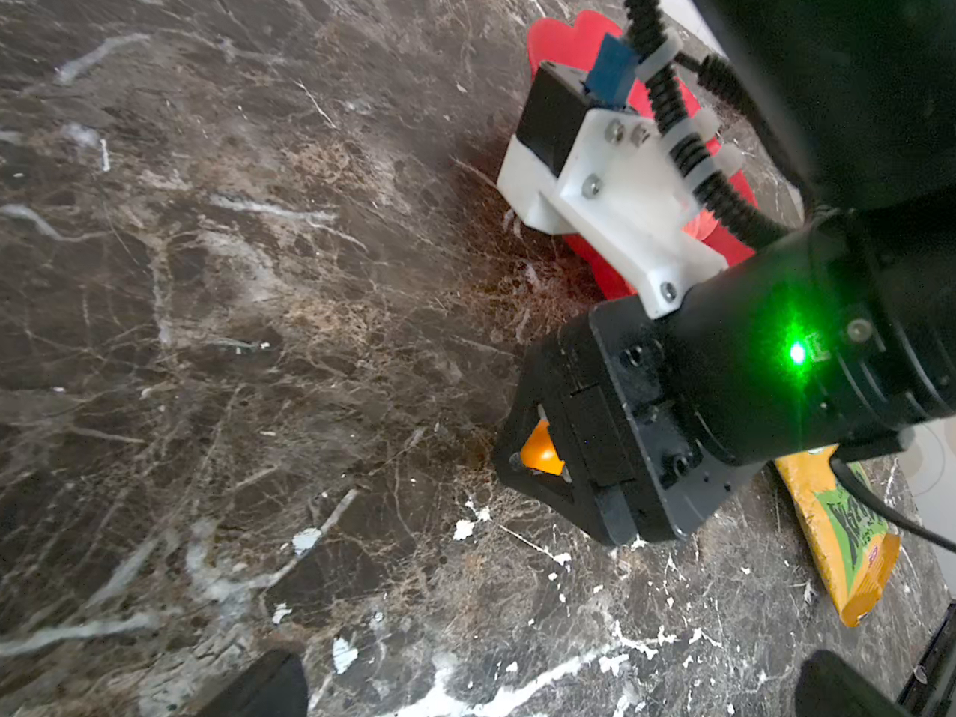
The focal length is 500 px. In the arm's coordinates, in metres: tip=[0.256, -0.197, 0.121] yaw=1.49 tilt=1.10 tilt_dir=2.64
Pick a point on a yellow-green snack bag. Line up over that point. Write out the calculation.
Yellow-green snack bag: pixel (841, 537)
Going straight down, the gripper lands at: (346, 677)
Error right in the picture ~ 0.364 m
Error up in the picture ~ 0.090 m
Picture right, in the arm's axes = (cos(yaw), sin(yaw)) = (cos(1.49), sin(1.49)) = (0.081, 0.997)
Picture up, in the arm's axes = (-sin(yaw), cos(yaw)) = (-0.997, 0.081)
Move = error right * picture right + error up * picture up = 0.364 * (0.081, 0.997) + 0.090 * (-0.997, 0.081) = (-0.060, 0.370) m
New position = tip + move = (0.256, -0.197) + (-0.060, 0.370) = (0.196, 0.173) m
Length of the move = sqrt((-0.060)**2 + 0.370**2) = 0.375 m
Lined up before the move (within 0.02 m)? 0.375 >= 0.02, so no
